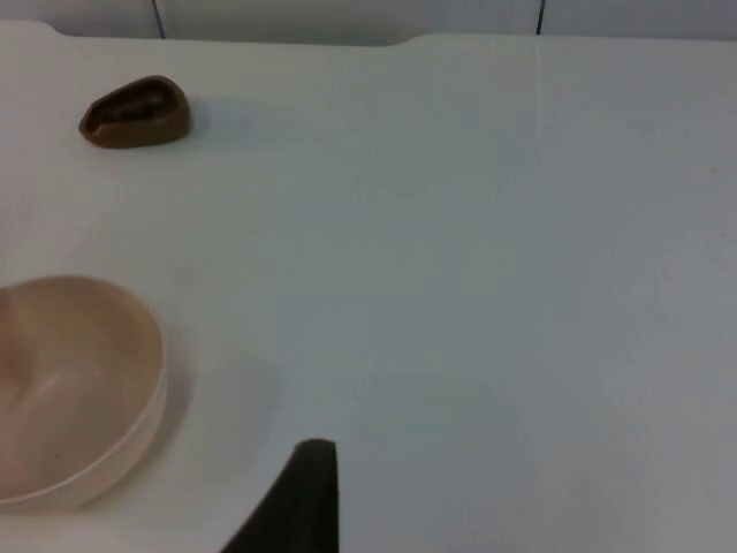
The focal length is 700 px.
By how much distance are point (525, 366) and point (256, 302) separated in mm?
193

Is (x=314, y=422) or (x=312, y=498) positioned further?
(x=314, y=422)

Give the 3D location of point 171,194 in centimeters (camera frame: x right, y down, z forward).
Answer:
(-16.3, -8.5, 58.5)

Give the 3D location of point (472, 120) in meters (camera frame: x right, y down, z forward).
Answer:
(0.095, -0.159, 0.635)

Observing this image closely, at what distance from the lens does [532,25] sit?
0.719 m

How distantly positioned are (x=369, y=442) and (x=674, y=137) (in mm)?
390

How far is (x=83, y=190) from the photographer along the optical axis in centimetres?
59.1

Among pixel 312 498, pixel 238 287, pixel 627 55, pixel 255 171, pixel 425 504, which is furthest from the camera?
pixel 627 55

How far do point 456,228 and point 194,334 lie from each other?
214 mm

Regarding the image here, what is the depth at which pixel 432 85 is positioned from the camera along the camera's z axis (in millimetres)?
674

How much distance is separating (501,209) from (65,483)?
1.208 feet

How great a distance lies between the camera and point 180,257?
536mm

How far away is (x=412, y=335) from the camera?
0.480 m

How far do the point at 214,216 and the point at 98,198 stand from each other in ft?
0.335

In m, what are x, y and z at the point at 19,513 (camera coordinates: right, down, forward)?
(-0.178, 0.111, 0.363)

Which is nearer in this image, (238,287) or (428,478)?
(428,478)

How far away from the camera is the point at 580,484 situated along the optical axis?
15.96 inches

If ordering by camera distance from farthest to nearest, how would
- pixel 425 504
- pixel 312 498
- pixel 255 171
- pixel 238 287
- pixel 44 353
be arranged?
1. pixel 255 171
2. pixel 238 287
3. pixel 44 353
4. pixel 425 504
5. pixel 312 498

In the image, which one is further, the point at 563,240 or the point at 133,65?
the point at 133,65

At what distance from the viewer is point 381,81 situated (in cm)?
68.1

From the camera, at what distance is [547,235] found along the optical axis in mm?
537

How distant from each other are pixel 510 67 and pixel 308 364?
0.391m

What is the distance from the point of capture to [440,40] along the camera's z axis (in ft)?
2.373
